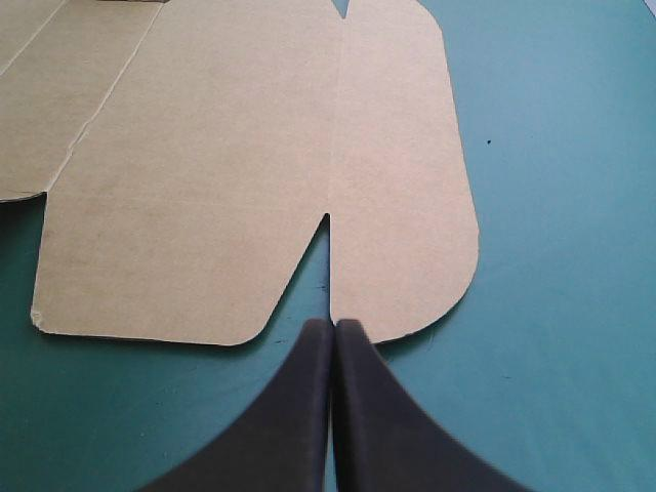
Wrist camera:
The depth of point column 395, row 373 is 27 cm.
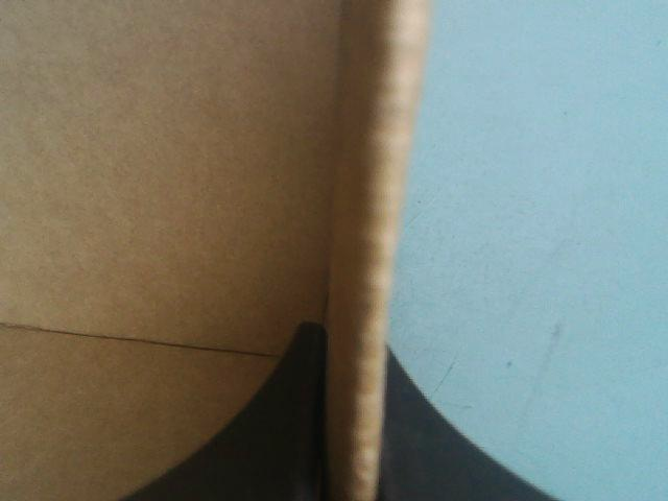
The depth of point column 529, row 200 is 34 cm.
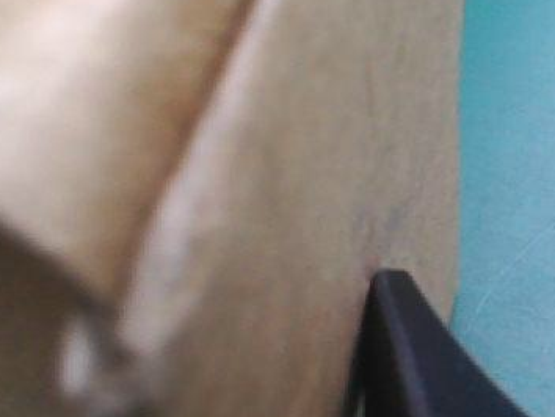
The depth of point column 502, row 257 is 24 cm.
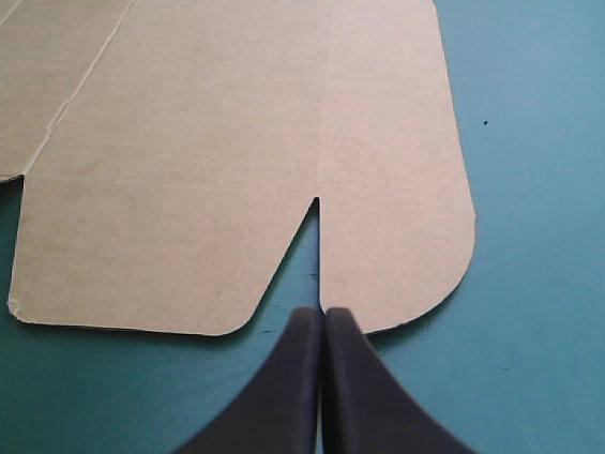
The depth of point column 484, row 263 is 31 cm.
